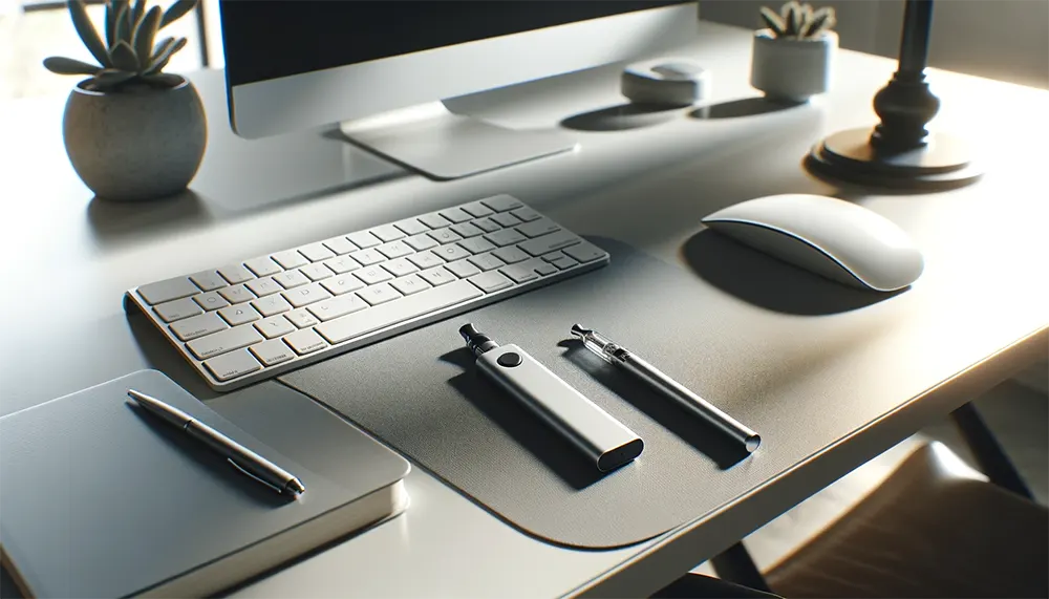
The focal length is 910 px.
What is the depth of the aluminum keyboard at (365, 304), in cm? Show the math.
Opposite edges: (167, 341), (581, 237)
True size across the view ~ 31.0 cm
Size in pixels = sqrt((581 - 167)**2 + (341 - 237)**2) = 427 px
Distance = focal length * true size / size in pixels = 910 * 31.0 / 427 = 66.1 cm
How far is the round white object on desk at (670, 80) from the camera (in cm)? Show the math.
Opposite edges: (620, 83), (709, 83)
True size across the view ~ 11.2 cm
Size in pixels = 709 - 620 = 89 px
Distance = focal length * true size / size in pixels = 910 * 11.2 / 89 = 114.5 cm
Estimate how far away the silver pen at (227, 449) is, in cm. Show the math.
Opposite edges: (127, 390), (302, 494)
True size across the view ~ 10.4 cm
Size in pixels = sqrt((302 - 127)**2 + (494 - 390)**2) = 204 px
Distance = focal length * true size / size in pixels = 910 * 10.4 / 204 = 46.4 cm
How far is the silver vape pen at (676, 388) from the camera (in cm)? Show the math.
Opposite edges: (571, 326), (758, 445)
True size across the view ~ 13.4 cm
Size in pixels = sqrt((758 - 571)**2 + (445 - 326)**2) = 222 px
Distance = focal length * true size / size in pixels = 910 * 13.4 / 222 = 54.9 cm
